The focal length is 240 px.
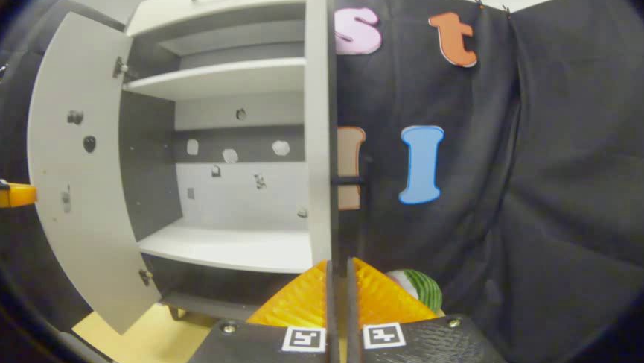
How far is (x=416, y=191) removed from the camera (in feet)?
2.178

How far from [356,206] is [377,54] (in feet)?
1.674

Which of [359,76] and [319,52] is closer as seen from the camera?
[319,52]

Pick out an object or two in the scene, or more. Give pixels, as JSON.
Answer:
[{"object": "dark handle", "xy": [348, 180]}]

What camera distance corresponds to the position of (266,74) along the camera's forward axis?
1.165ft

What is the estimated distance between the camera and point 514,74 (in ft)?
1.523

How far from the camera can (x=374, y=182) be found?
2.209 ft

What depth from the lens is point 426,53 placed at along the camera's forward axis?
0.569 metres

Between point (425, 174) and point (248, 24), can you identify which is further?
point (425, 174)

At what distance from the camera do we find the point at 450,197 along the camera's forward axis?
0.653m

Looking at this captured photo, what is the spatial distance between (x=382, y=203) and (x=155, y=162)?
63.6cm

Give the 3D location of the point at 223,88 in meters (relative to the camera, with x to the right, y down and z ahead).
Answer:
(-0.210, -0.217, 0.435)

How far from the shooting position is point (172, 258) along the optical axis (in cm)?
41.9

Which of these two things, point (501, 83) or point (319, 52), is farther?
point (501, 83)

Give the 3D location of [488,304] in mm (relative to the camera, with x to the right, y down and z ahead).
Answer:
(709, 636, 715)

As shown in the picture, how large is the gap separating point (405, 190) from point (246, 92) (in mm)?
528

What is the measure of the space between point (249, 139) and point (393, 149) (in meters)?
0.393

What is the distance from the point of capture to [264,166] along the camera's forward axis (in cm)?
57.4
